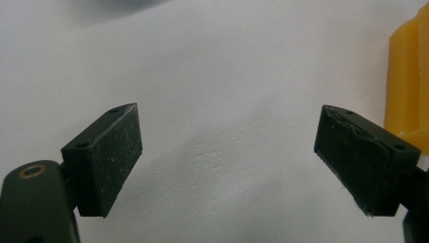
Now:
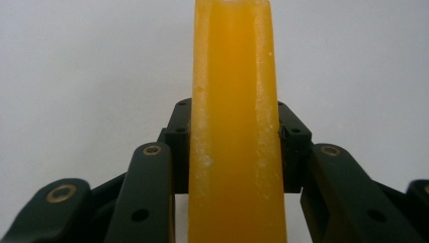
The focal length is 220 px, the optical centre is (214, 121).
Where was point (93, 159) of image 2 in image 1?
[294, 56]
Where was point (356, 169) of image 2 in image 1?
on the gripper
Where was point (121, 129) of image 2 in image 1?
[317, 44]
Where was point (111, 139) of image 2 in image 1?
[309, 48]
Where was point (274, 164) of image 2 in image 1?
out of view
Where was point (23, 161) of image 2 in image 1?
[242, 40]
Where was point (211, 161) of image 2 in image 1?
out of view
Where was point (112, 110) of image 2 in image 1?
[311, 31]
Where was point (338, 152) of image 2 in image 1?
on the gripper
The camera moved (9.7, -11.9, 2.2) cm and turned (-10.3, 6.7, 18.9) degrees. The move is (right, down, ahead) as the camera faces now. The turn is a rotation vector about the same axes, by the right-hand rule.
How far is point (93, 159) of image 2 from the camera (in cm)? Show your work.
Match in image 1: (294, 56)
Lens distortion: small
With the camera's turn undone = (294, 56) rotated by (10.3, -6.7, -18.9) degrees = (239, -7)
Parallax in y = -7 - 159 = -166 px
Pixels from centre = -7 - 121 = -128 px
Depth = (focal length × move down - pixels from centre × move ahead) / parallax = (220 × (-11.9) - (-128) × 2.2) / (-166) = (-2618 - (-281.6)) / (-166) = -2336.4 / (-166) = 14.1 cm
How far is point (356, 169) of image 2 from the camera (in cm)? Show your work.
Match in image 1: it moves with the camera, so can't triangulate
Depth by eye ≈ 6.6 cm
